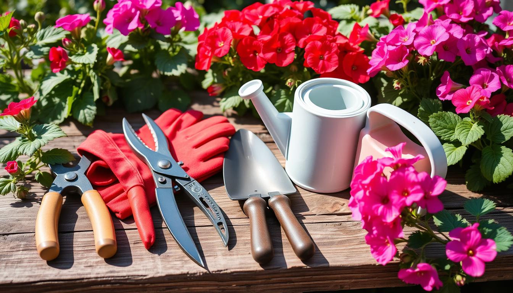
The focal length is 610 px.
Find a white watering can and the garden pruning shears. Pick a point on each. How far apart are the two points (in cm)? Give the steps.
White watering can: at (340, 133), depth ≈ 81.3 cm
Garden pruning shears: at (166, 189), depth ≈ 83.2 cm
Difference across the image ≈ 24.6 cm
Depth difference = 83.2 - 81.3 = 1.9 cm
Straight-line distance = √(difference across the image² + depth difference²) = √(24.6² + 1.9²) = 24.7 cm
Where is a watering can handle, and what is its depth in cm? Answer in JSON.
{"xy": [413, 127], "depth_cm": 74.0}
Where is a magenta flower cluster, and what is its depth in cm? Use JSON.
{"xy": [390, 198], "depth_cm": 69.7}
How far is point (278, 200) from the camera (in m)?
0.818
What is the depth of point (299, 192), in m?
0.890
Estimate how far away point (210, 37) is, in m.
0.986
